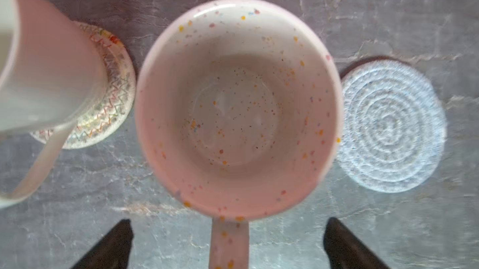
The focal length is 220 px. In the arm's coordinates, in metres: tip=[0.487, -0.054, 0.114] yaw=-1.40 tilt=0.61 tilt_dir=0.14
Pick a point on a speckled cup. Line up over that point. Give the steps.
Speckled cup: pixel (236, 113)
Going straight down, the gripper lands at: (227, 224)
Offset right in the image ≈ 0.009 m
Offset up in the image ≈ 0.055 m
Image right, in the arm's axes = (cos(yaw), sin(yaw)) = (cos(-1.40), sin(-1.40)) = (0.170, -0.985)
Image up, in the arm's axes = (-sin(yaw), cos(yaw)) = (0.985, 0.170)
Move = offset right × image right + offset up × image up = 0.009 × (0.170, -0.985) + 0.055 × (0.985, 0.170) = (0.056, 0.000) m
New position = tip + move = (0.487, -0.054) + (0.056, 0.000) = (0.543, -0.054) m
Distance to move = √(0.056² + 0.000²) = 0.056 m
Lined up to begin with (within 0.02 m)? 0.056 ≥ 0.02, so no
